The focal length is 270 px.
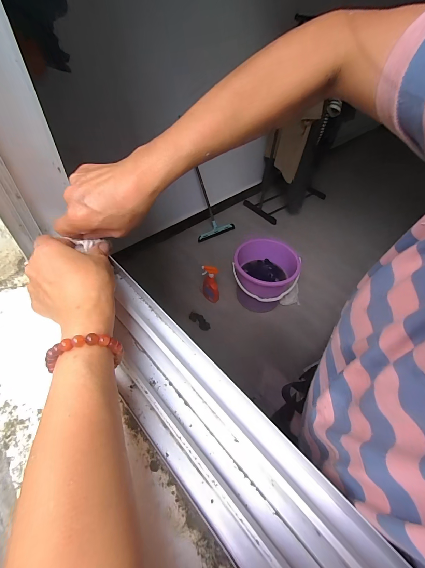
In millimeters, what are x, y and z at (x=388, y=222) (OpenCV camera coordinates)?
(1342, -472, 2073)

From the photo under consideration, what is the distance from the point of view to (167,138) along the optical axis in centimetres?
24.6

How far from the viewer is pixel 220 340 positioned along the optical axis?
1417mm

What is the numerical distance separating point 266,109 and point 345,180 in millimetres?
2425

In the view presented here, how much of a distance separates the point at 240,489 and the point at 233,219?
76.83 inches

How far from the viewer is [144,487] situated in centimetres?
19.9

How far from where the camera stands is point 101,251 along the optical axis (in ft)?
0.97

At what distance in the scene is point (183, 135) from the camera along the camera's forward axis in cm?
23.8

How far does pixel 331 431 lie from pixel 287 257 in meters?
1.32

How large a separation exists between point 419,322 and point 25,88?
1.175 feet

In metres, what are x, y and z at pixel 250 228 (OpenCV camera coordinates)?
(0.282, -0.416, 2.018)

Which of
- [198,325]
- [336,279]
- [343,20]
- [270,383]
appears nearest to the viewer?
[343,20]

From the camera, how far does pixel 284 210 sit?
2.19 m

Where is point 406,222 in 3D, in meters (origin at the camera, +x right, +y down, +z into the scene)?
(1.449, -0.465, 2.034)

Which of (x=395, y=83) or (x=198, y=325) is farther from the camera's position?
(x=198, y=325)

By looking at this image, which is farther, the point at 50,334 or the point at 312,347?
the point at 312,347

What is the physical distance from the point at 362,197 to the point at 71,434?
8.509 feet

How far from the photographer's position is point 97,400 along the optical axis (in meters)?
0.16

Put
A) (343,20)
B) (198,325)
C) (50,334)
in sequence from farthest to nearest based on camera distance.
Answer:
(198,325), (50,334), (343,20)

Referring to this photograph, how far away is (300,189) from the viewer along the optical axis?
233.8 cm

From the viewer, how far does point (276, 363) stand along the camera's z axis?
1.40 metres

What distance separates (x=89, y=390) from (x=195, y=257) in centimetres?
160.2

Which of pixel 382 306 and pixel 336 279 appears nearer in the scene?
pixel 382 306
